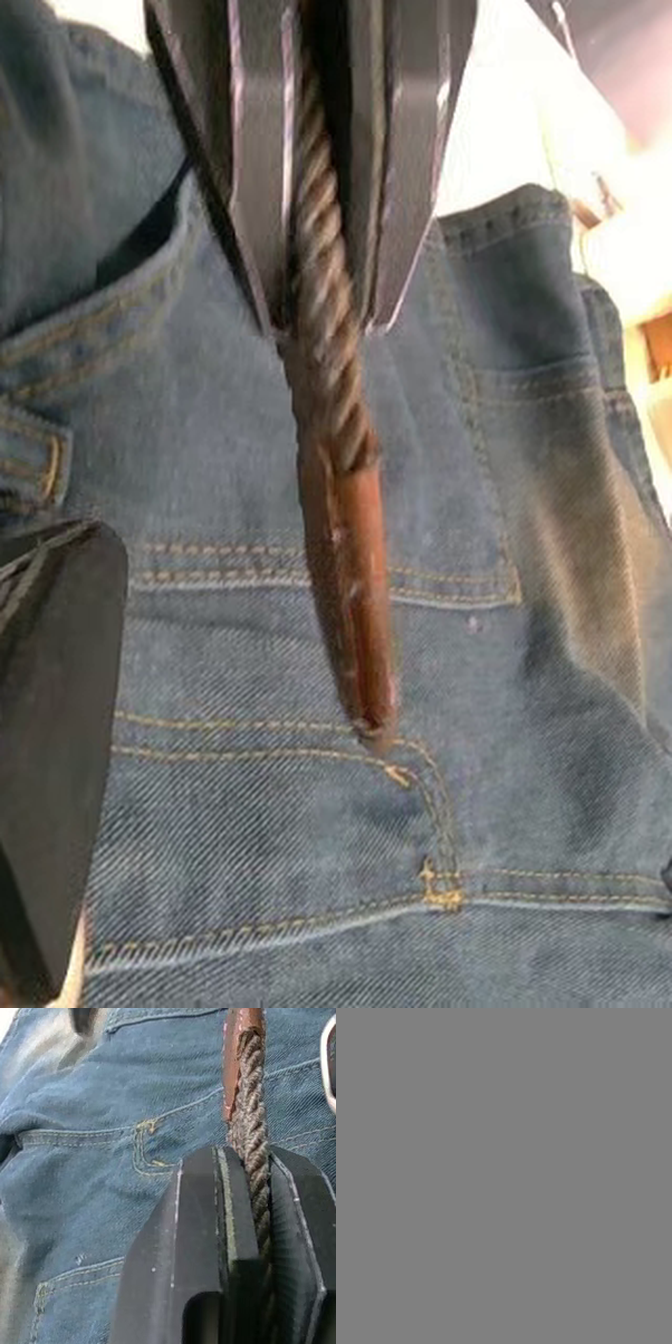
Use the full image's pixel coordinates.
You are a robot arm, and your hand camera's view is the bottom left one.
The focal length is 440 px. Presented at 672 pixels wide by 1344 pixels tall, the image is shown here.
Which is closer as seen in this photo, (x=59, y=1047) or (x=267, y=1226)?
(x=267, y=1226)

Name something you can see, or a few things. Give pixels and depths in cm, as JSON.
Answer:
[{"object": "belt", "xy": [248, 1112], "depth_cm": 8.5}]

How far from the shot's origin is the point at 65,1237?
0.262 m

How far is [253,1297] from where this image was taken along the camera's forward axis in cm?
6.3

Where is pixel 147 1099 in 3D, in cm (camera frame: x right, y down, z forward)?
(-1.2, -4.4, 25.8)

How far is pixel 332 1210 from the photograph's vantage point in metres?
0.066

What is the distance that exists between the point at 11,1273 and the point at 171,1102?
14.0cm

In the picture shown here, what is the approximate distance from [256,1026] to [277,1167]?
0.038 meters

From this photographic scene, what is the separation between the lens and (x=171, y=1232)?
0.210 ft

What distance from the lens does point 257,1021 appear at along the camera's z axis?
97 mm

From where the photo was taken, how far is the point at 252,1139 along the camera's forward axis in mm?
81

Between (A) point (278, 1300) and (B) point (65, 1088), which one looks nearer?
(A) point (278, 1300)

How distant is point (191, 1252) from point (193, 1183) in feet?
0.047

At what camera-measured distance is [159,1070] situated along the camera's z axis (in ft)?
0.847

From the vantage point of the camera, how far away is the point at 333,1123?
163mm

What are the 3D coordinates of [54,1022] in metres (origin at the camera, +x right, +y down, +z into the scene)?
(-0.105, -0.142, 0.417)

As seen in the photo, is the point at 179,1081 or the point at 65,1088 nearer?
the point at 179,1081

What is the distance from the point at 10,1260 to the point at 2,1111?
149 mm
